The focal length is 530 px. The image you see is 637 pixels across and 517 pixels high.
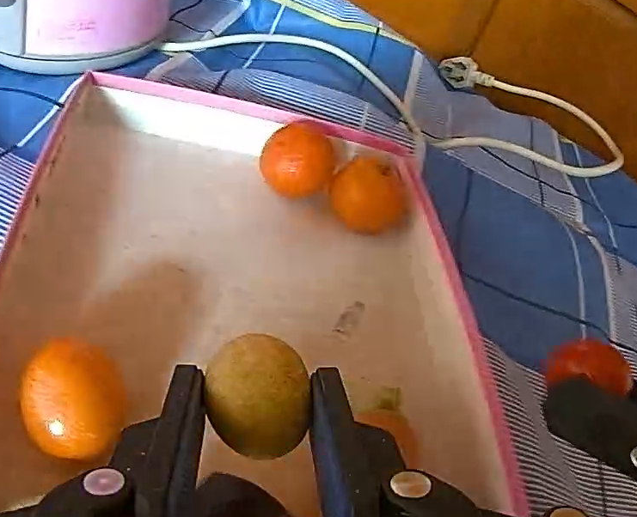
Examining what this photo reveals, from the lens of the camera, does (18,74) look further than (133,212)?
Yes

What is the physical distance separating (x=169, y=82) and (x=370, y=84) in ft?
0.616

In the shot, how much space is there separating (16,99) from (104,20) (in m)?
0.071

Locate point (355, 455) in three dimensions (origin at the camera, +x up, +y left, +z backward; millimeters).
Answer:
(-35, -7, -89)

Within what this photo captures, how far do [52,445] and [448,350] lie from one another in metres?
0.166

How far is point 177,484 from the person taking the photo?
82 mm

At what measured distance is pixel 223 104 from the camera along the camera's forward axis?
0.269 m

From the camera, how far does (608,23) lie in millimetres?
432

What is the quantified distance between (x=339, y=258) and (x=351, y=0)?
312mm

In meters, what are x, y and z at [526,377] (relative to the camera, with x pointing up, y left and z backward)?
(-0.063, -0.113, -0.264)

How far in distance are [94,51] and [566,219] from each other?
1.219 feet

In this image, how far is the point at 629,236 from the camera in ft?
1.410

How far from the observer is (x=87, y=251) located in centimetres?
20.4

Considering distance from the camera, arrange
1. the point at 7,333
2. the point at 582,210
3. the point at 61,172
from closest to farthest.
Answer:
the point at 7,333
the point at 61,172
the point at 582,210

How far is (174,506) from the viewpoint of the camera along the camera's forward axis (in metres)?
0.077

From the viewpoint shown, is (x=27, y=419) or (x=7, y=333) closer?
(x=27, y=419)

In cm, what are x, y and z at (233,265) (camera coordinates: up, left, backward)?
(-0.3, 3.7, -23.1)

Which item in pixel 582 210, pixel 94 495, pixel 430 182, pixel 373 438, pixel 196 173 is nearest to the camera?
pixel 94 495

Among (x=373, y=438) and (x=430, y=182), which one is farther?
(x=430, y=182)

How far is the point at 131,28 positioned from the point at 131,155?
0.338 feet

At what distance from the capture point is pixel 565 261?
0.343 meters

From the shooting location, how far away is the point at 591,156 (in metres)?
0.501

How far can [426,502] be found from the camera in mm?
77
